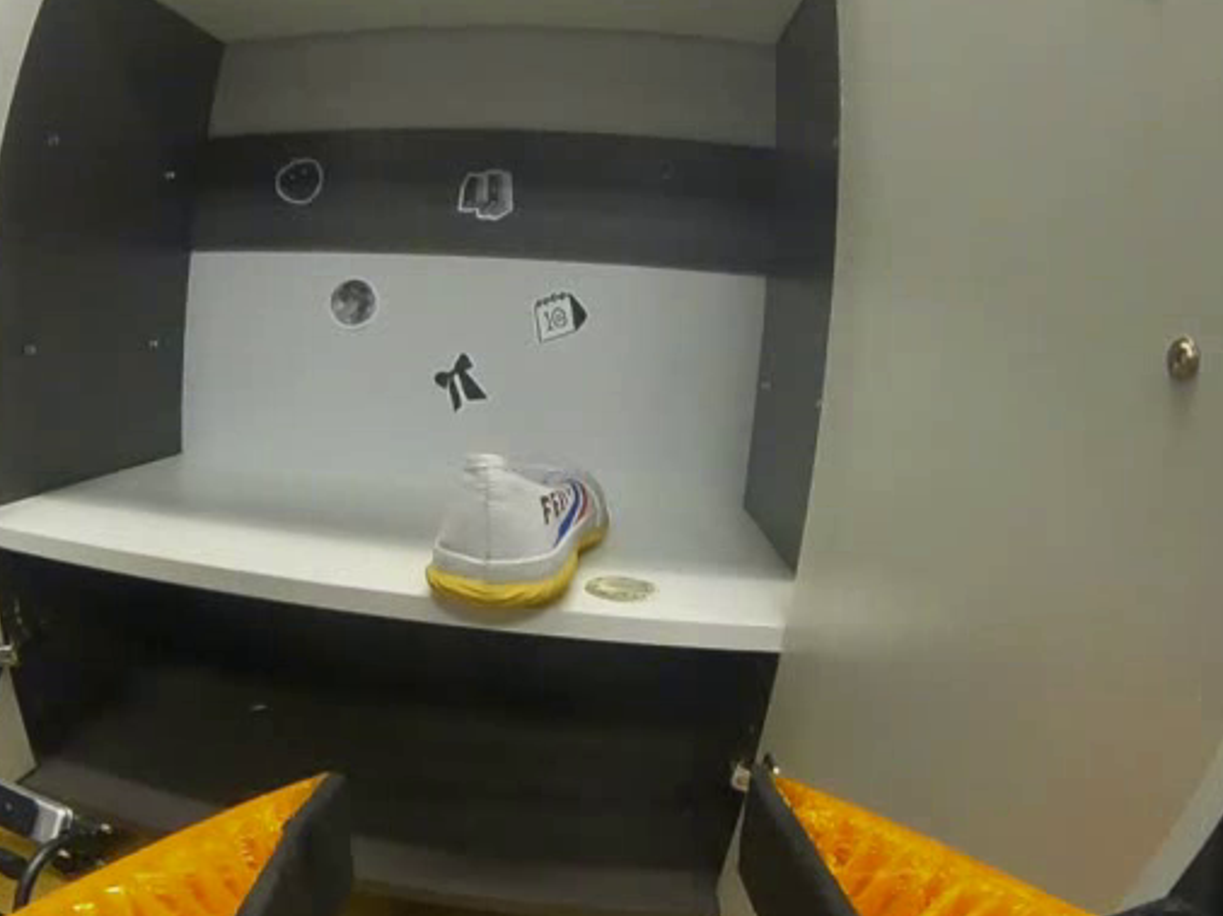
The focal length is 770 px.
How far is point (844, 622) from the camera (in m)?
0.280
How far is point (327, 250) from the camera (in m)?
0.598
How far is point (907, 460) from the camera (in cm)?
24.1
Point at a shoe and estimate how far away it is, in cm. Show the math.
Pixel: (528, 513)
Edge pixels: (444, 516), (582, 551)
Span in the image = sqrt((582 - 444)^2 + (551 - 516)^2) = 142 px
Actual span: about 6.9 cm
Depth = focal length * actual span / span in the image = 770 * 6.9 / 142 = 37.4 cm
